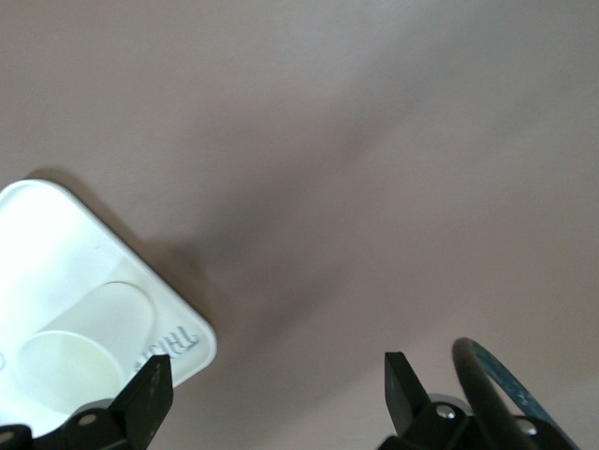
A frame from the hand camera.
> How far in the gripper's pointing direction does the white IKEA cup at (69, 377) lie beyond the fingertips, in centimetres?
9.7 cm
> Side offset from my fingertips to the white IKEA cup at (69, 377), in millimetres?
left by 160 mm
